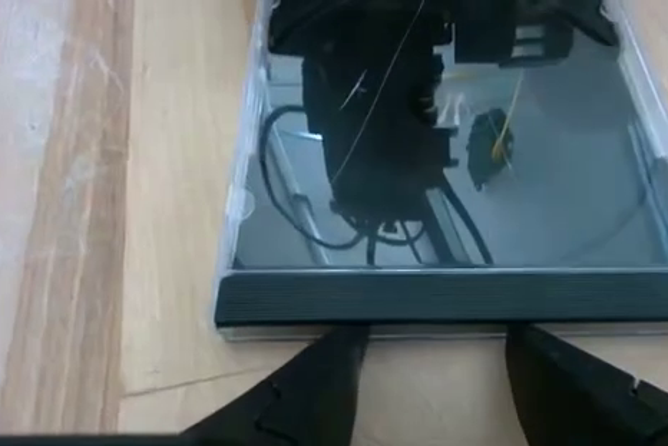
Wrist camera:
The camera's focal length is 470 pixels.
1. vertical offset, wrist-cam image, gripper line to the case @ 463,192
A rough figure will do. Reply in plain English.
1 inch up relative to the gripper axis.
2. Figure out whether the case @ 463,192 lies left or right of the hand. Reply in plain English.
Should be right.
3. Is the gripper going to be short of the case @ 463,192 even after moving 2 inches in the direction it points?
No.
